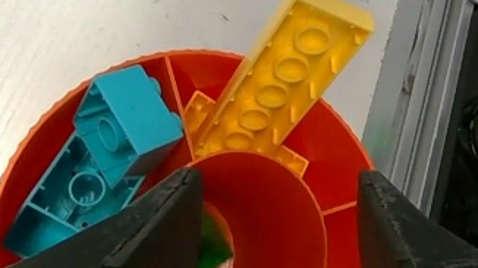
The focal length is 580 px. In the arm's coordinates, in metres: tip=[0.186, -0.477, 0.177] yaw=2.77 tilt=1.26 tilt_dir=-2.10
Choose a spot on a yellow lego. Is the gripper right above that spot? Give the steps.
Yellow lego: pixel (314, 35)
Spot straight below the gripper: (148, 243)
Offset right in the image ≈ 0.025 m
Offset up in the image ≈ 0.060 m
Image right, in the arm's axes = (cos(yaw), sin(yaw)) = (cos(2.77), sin(2.77)) = (-0.932, 0.363)
Image up, in the arm's axes = (-sin(yaw), cos(yaw)) = (-0.363, -0.932)
Move = offset right × image right + offset up × image up = 0.025 × (-0.932, 0.363) + 0.060 × (-0.363, -0.932) = (-0.045, -0.047) m
Target = tip + move = (0.186, -0.477) + (-0.045, -0.047) = (0.141, -0.524) m
Distance to move = √((-0.045)² + (-0.047)²) = 0.065 m
Lined up (within 0.02 m)? 0.065 ≥ 0.02, so no
